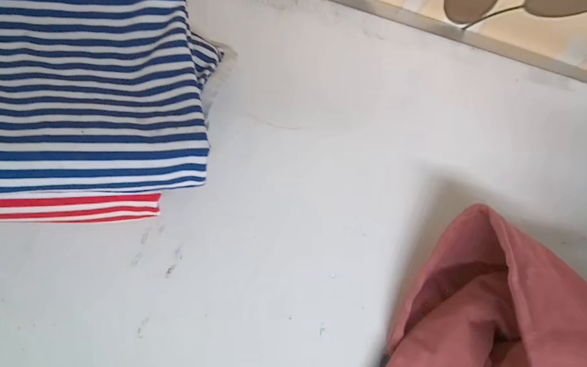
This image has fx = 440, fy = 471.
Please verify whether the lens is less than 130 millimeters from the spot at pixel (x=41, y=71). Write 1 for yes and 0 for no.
0

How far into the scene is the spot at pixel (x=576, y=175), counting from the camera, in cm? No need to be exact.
50 centimeters.

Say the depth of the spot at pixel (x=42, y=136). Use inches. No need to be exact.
11 inches.

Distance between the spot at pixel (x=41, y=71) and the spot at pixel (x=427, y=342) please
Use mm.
337 millimeters.

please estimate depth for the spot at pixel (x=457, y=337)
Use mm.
361 millimeters.

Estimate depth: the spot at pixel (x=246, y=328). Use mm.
345 millimeters.

